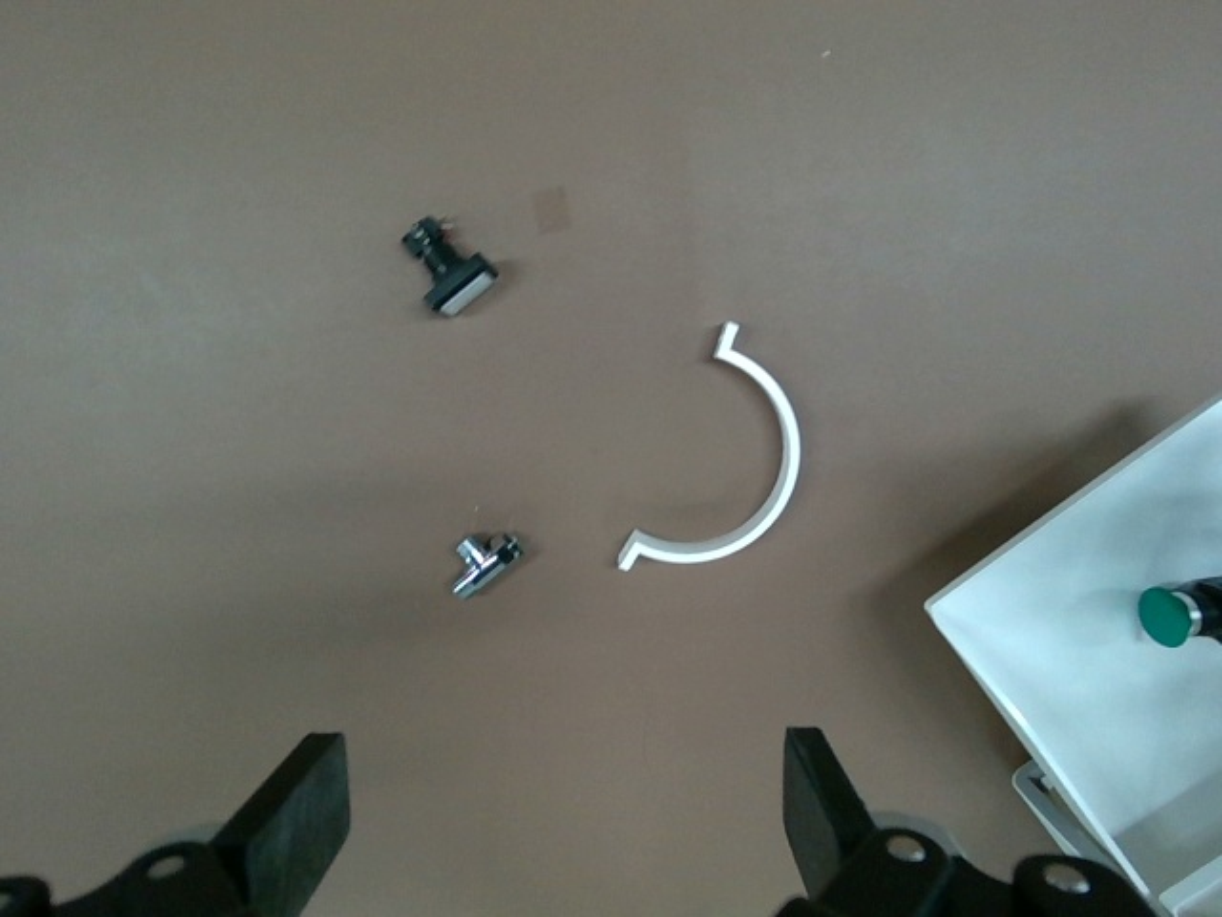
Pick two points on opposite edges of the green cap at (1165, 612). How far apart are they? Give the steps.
Physical size ~ 4.0 cm
Opposite edges: (1165, 587), (1165, 646)
Apparent size = 646 - 587 = 59 px
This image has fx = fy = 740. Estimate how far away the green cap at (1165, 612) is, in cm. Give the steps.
Depth = focal length * physical size / apparent size = 740 * 4.0 / 59 = 50.2 cm
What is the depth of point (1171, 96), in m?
0.503
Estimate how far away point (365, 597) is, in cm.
56.5
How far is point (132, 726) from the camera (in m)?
0.583
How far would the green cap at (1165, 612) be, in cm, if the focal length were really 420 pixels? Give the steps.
Depth = focal length * physical size / apparent size = 420 * 4.0 / 59 = 28.5 cm
